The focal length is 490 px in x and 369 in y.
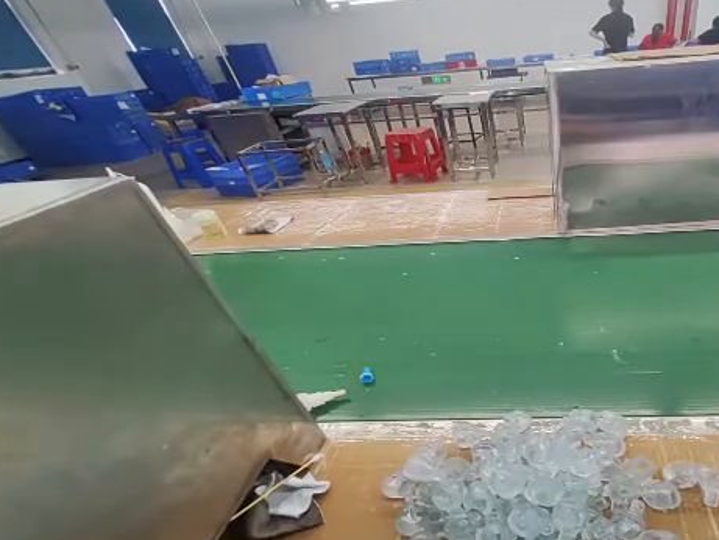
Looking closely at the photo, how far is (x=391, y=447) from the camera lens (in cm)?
53.7

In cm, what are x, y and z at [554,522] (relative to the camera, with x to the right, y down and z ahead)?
(15.0, 26.9, 34.8)

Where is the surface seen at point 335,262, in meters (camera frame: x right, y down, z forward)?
(-0.042, -0.019, 1.136)

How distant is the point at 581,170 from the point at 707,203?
0.272 metres

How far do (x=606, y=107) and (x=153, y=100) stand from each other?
8.774m

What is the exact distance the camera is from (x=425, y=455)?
1.556ft

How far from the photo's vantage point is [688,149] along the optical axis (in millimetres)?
789

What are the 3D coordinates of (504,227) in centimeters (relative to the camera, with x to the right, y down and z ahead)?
(31.7, -13.0, 105.9)

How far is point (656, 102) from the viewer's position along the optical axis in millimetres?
749

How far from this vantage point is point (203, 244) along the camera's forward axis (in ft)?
4.689

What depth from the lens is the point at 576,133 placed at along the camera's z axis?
0.831 meters

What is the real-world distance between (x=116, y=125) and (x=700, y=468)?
8.631 metres

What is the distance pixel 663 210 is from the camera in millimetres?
872

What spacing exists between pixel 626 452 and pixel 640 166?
0.720m

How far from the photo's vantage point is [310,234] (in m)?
1.266

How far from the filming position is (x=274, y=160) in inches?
179.35
